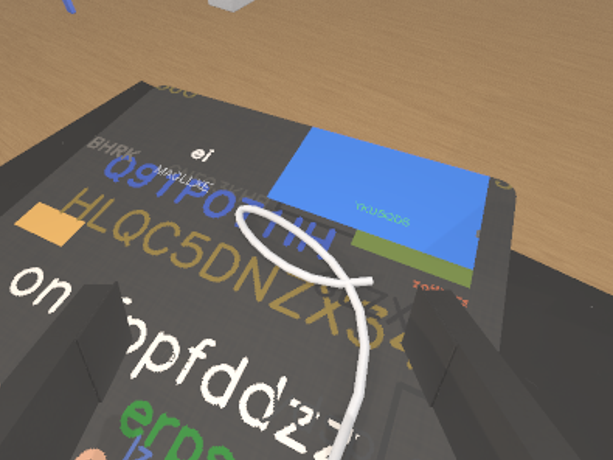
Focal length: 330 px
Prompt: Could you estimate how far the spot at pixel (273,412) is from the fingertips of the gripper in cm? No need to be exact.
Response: around 8 cm

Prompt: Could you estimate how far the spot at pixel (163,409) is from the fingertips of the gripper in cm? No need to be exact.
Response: around 9 cm

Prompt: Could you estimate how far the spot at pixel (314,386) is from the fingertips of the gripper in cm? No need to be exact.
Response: around 8 cm

